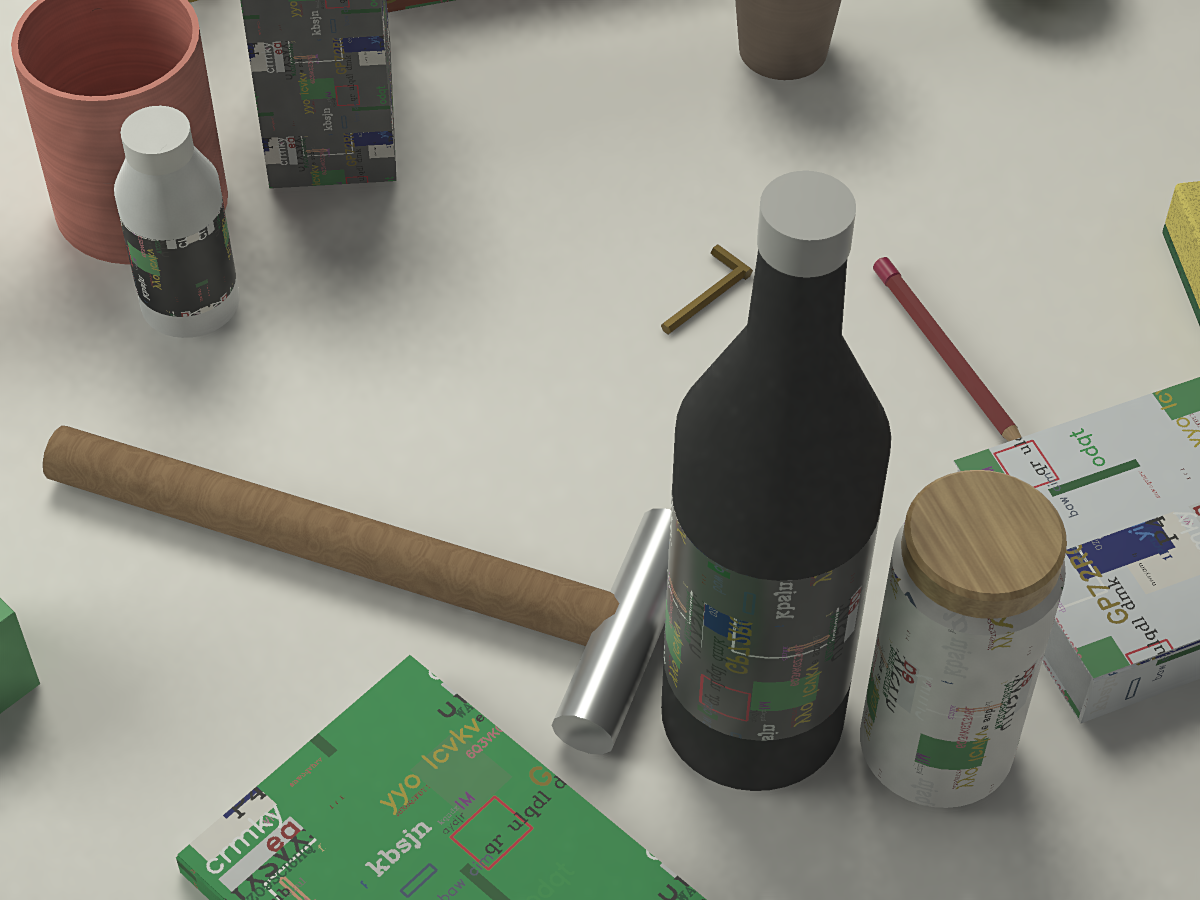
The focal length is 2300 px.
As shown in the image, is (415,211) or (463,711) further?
(415,211)

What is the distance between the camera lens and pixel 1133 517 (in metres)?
0.976

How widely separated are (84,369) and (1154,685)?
0.500 meters

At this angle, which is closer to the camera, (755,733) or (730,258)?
(755,733)

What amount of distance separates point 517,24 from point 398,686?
0.420m

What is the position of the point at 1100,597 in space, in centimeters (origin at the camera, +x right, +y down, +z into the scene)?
(20.7, 6.1, 95.1)

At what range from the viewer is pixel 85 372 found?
3.497 feet

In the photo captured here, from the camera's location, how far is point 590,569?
99.9cm

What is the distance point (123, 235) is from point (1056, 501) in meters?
0.452

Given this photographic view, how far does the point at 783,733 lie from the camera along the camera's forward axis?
35.38 inches

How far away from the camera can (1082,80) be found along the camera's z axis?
1189mm

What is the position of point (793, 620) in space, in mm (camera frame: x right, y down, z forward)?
(70, 62, 835)

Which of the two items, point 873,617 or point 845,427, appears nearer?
point 845,427

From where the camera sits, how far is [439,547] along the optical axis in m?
0.975

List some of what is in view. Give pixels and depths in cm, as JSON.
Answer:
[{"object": "hammer", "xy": [412, 566], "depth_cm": 97.2}, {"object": "jar", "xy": [962, 636], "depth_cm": 82.5}]

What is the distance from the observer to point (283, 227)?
1.123m

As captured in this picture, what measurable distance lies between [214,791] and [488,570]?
144 millimetres

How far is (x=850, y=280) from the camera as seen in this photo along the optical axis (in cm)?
110.3
